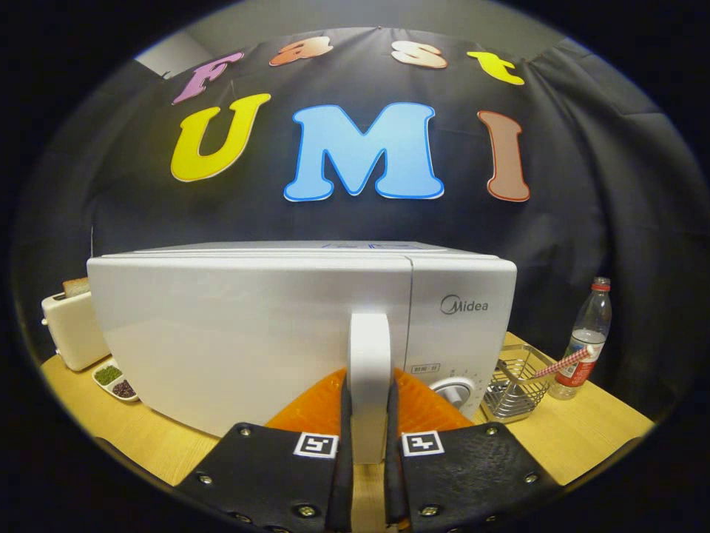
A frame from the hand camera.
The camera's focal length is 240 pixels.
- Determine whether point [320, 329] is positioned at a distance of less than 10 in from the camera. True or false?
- true
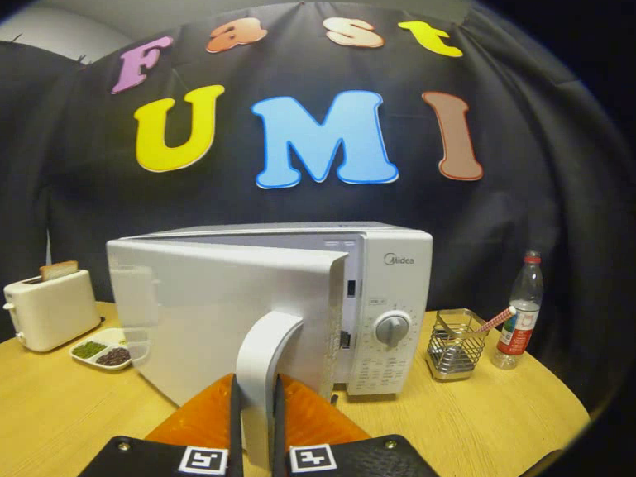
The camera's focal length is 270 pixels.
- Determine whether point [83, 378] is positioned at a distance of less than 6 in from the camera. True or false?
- false
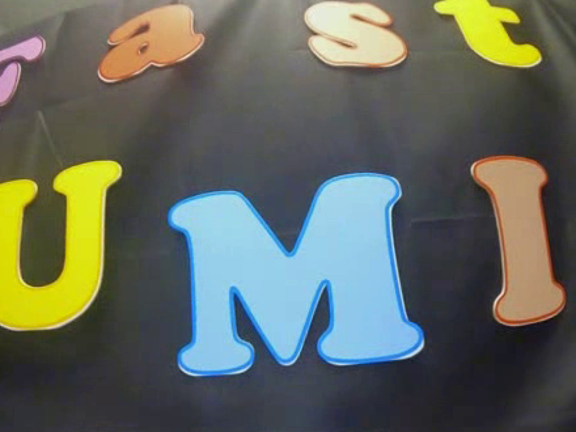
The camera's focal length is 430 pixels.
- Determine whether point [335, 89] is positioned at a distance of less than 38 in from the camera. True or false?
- true
